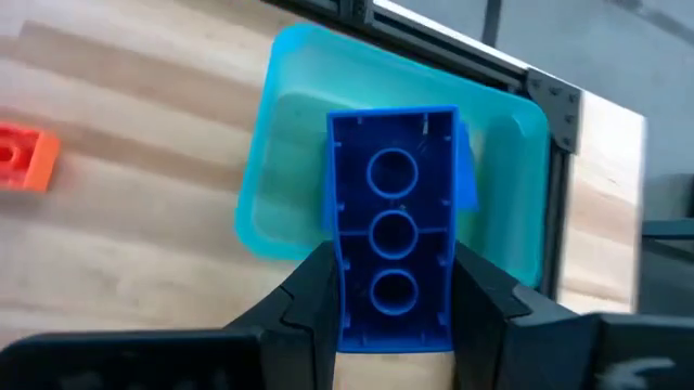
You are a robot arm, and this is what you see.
Which is at less depth: the surface at (153, 62) or the surface at (578, 200)? The surface at (153, 62)
Distance, the surface at (536, 147) to the surface at (234, 200), in centimeters? No need to be exact. 22 cm
Depth of the surface at (63, 296) from the viewer, in centimeters? No need to be exact. 20 cm
So how far away from us is the surface at (536, 147) in this picture, in centimeters? No need to be exact. 25 cm
How far is the surface at (234, 200) from me, looking through this camera, in centimeters? No need to be exact. 24 cm
whether the surface at (646, 82) is farther from the viewer than the surface at (119, 348) Yes
Give the 3D distance separating the surface at (646, 82) and the surface at (153, 62). Give it in centimeters. No need to be exact. 225 cm
